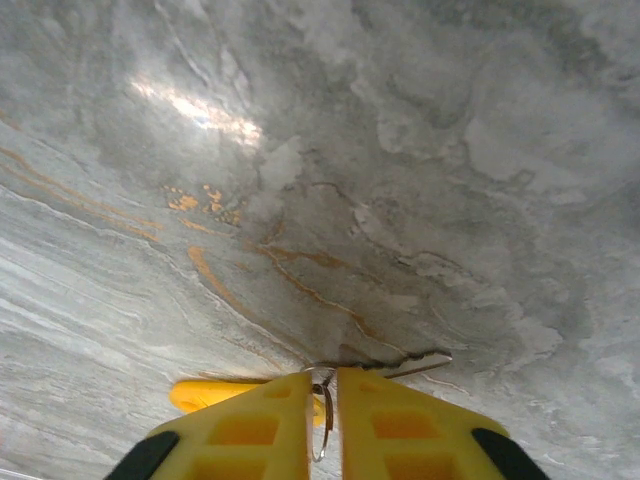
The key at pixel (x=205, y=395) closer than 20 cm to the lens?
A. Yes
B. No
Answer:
A
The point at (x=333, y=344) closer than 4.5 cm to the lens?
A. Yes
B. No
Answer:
B
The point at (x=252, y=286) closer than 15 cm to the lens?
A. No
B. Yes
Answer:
B
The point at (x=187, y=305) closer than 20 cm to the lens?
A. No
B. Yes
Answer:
B
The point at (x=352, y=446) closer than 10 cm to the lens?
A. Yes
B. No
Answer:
A
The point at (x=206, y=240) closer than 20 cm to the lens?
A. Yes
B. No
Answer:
A
